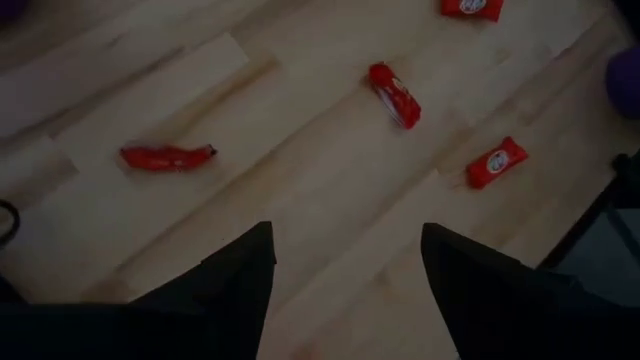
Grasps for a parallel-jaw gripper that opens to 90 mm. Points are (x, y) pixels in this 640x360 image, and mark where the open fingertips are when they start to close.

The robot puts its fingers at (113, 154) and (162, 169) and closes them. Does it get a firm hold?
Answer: No

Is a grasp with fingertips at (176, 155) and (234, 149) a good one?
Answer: No

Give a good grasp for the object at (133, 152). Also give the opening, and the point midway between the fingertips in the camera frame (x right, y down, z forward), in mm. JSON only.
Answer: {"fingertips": [[171, 138], [176, 181]], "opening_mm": 44, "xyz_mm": [-149, -24, 325]}

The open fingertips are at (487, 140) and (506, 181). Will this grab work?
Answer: Yes

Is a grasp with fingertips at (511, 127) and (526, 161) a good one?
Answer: No

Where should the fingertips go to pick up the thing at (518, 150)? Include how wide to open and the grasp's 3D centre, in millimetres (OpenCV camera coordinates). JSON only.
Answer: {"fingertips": [[484, 146], [503, 179]], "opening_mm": 51, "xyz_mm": [226, -26, 425]}

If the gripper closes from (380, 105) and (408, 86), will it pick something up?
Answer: Yes

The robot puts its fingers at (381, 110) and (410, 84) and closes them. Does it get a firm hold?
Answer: Yes

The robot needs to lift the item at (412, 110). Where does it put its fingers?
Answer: [[374, 107], [411, 85]]

